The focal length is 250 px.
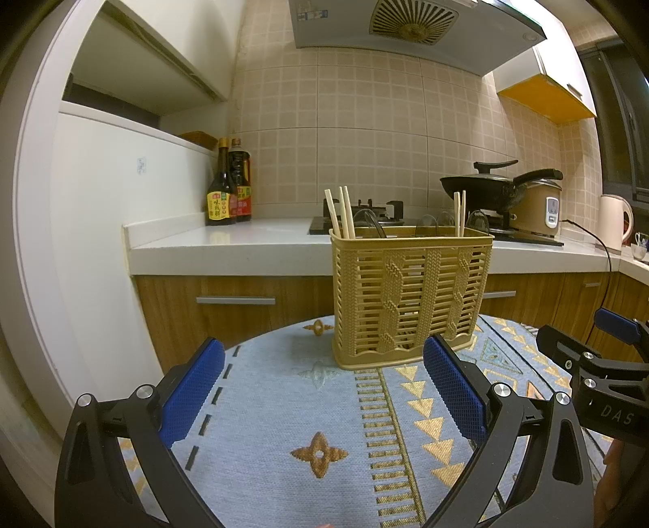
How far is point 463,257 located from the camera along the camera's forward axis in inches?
9.03

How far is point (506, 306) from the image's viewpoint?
0.419 m

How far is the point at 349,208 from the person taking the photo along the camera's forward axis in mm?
266

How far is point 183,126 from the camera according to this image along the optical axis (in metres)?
0.778

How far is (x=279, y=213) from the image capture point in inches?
35.82

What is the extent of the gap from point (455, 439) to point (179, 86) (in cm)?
103.3

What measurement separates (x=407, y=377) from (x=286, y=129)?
90.4cm

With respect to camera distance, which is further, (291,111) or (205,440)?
(291,111)

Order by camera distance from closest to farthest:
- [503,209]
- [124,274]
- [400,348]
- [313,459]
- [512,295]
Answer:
1. [313,459]
2. [400,348]
3. [124,274]
4. [512,295]
5. [503,209]

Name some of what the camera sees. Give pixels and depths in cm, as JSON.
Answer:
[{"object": "tan utensil basket", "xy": [410, 301], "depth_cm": 23.6}]

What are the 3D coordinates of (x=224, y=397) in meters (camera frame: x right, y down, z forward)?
(-0.100, 0.127, 0.210)

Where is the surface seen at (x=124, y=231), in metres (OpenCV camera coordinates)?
(-0.366, -0.070, 0.343)

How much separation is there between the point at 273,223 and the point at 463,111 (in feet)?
3.082

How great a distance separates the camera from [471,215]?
669mm

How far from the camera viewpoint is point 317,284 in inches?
15.11

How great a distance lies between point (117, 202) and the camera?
0.315 metres

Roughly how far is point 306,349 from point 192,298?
235mm

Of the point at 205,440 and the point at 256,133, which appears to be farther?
the point at 256,133
